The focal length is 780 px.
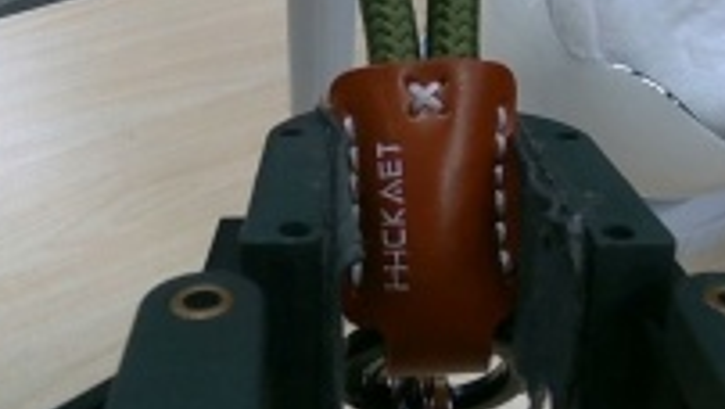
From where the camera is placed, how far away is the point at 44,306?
0.940 feet

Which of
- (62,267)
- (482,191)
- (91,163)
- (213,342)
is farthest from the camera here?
(91,163)

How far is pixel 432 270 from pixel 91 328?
21.7 cm

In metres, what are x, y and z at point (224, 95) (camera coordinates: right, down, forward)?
(-0.067, -0.053, 0.371)

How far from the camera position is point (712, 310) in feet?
0.229

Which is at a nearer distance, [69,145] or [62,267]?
[62,267]

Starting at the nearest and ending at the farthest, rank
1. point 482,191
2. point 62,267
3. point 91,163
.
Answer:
1. point 482,191
2. point 62,267
3. point 91,163

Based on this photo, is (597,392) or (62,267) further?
(62,267)

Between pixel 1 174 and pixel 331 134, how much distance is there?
276 mm

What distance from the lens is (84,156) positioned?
13.32 inches

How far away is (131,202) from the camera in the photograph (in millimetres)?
322

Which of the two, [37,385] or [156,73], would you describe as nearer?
[37,385]

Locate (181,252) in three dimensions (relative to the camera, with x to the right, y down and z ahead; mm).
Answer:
(-70, 18, 306)

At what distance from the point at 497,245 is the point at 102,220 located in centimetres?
24.9

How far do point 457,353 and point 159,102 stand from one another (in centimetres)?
29.8

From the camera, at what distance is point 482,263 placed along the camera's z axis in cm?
9.5

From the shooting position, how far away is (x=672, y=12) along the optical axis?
0.257m

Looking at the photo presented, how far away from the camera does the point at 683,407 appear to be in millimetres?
73

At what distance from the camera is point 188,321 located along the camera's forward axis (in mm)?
69

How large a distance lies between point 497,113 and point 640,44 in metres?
0.177

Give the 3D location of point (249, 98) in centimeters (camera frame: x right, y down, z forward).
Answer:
(-5.4, -5.1, 37.0)

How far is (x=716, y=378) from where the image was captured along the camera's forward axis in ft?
0.207
